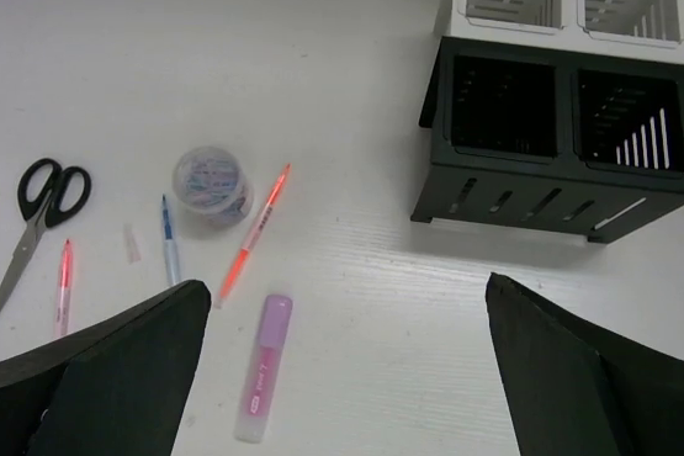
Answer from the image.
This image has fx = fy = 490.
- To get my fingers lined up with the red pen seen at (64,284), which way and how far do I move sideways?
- Roughly 10 inches left.
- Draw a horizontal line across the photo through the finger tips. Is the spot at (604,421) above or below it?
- The spot at (604,421) appears below the finger tips in the photo.
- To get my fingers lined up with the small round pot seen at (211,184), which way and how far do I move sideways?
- Roughly 5 inches left.
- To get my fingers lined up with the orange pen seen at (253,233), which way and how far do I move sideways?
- Roughly 4 inches left.
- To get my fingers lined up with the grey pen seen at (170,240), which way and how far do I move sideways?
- Roughly 7 inches left.
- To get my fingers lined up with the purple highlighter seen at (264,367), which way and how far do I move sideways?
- Roughly 3 inches left.
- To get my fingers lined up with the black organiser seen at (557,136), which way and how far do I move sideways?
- Roughly 6 inches right.
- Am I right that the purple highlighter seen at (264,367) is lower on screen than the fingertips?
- Yes.
